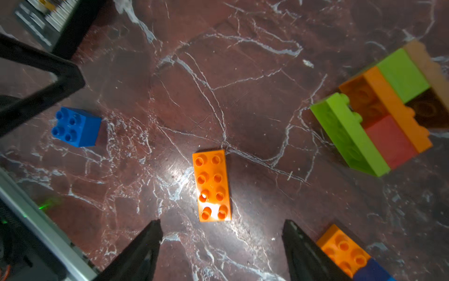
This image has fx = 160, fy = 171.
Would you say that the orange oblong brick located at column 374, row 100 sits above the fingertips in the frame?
yes
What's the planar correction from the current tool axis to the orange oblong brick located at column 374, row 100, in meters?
right 0.112, up 0.059
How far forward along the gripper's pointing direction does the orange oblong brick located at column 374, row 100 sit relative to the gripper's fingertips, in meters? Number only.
0.053
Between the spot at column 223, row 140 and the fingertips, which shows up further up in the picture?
the spot at column 223, row 140
